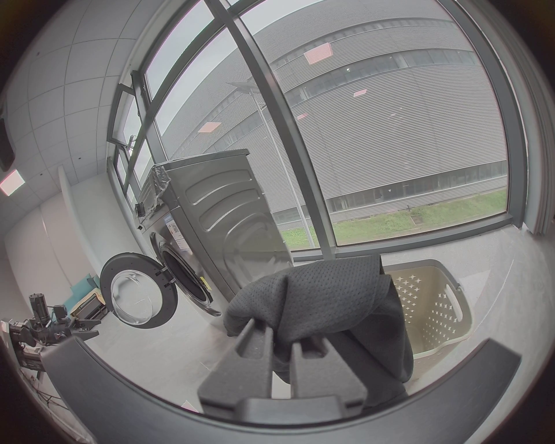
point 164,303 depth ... 63 centimetres
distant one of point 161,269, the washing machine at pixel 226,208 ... point 161,269
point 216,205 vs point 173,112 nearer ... point 216,205
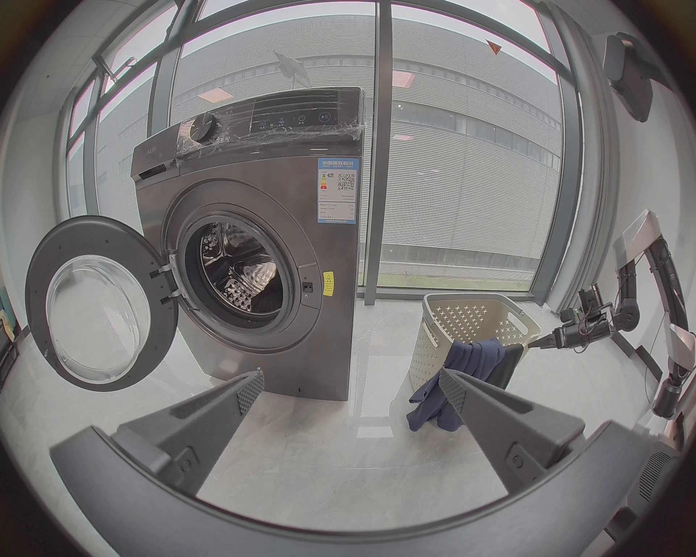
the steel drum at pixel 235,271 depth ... 72 centimetres
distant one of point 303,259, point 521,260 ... point 521,260
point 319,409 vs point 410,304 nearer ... point 319,409
